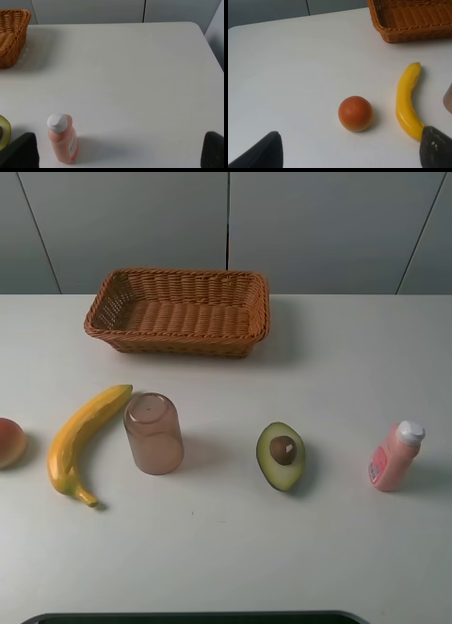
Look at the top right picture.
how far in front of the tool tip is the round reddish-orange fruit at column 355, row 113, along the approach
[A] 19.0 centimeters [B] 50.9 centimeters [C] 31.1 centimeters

A

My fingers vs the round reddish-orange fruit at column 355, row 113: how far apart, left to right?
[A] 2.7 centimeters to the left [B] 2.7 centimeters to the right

B

